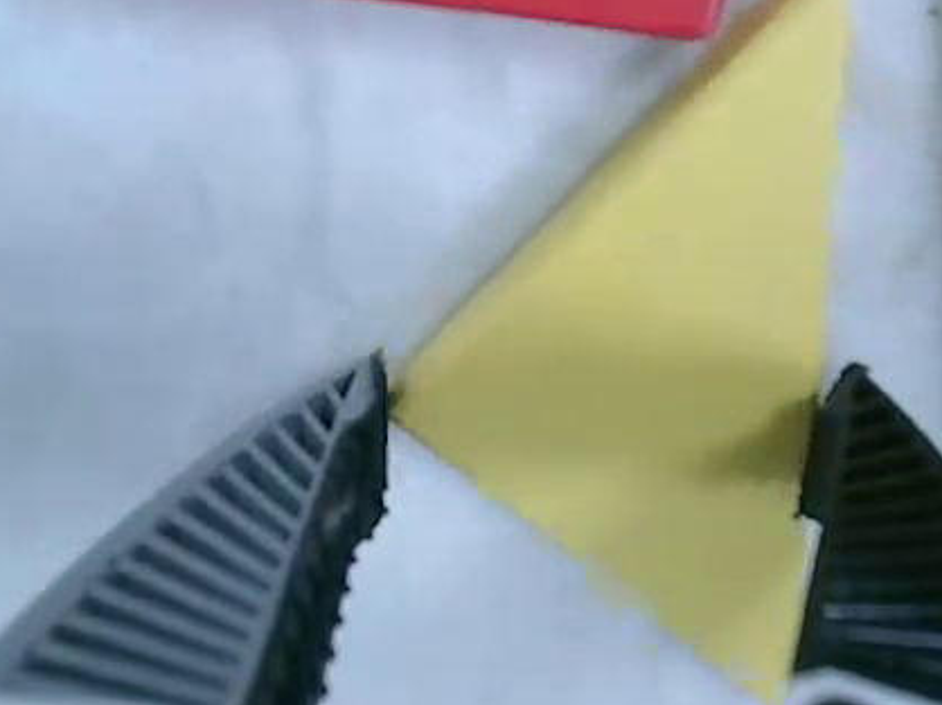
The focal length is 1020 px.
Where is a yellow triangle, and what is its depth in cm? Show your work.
Pixel: (625, 386)
Opposite edges: (480, 291), (823, 322)
Size in the image = √((823 − 480)² + (322 − 291)²) = 344 px
Physical size ≈ 3.9 cm
Distance from the camera = focal length × physical size / size in the image = 1020 × 3.9 / 344 = 11.6 cm
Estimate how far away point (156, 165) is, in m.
0.120
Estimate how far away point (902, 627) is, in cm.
8.7
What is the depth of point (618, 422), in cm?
12.1
